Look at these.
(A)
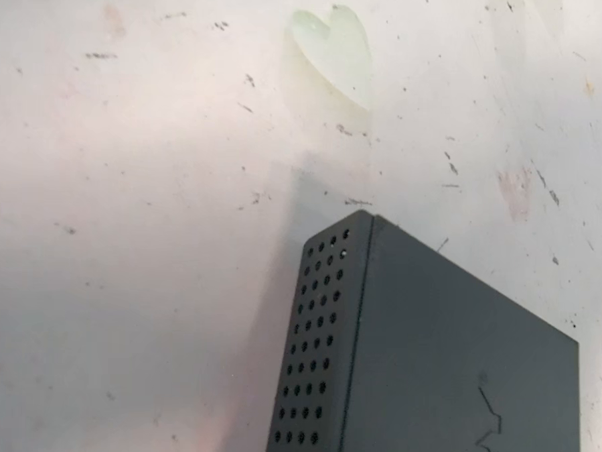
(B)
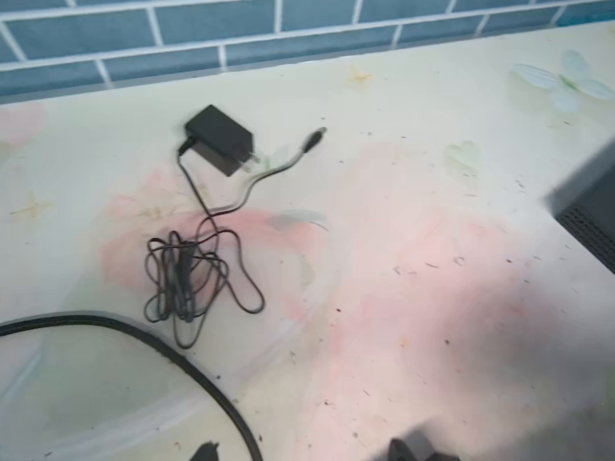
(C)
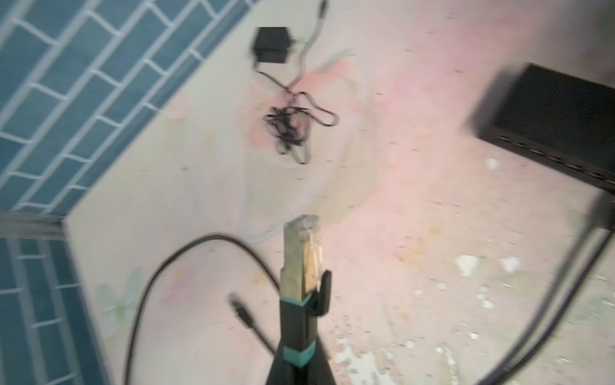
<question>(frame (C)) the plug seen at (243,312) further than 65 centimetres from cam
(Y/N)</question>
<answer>N</answer>
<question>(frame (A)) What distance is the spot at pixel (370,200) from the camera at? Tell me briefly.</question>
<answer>Approximately 15 centimetres.</answer>
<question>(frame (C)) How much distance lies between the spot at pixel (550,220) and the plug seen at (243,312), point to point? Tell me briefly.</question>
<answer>Roughly 34 centimetres in a straight line.</answer>
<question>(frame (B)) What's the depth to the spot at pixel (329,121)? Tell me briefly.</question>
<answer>About 35 centimetres from the camera.</answer>
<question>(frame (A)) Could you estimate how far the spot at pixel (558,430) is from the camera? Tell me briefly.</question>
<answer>The camera is 13 centimetres from the spot at pixel (558,430).</answer>
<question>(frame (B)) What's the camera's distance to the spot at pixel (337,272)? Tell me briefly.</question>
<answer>27 centimetres or so.</answer>
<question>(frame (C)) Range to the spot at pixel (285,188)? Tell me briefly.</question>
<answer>Looks like 32 centimetres.</answer>
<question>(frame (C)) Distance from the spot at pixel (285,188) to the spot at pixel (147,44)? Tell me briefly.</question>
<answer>Approximately 31 centimetres.</answer>
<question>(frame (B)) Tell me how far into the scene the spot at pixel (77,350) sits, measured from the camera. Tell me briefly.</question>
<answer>The spot at pixel (77,350) sits about 22 centimetres away.</answer>
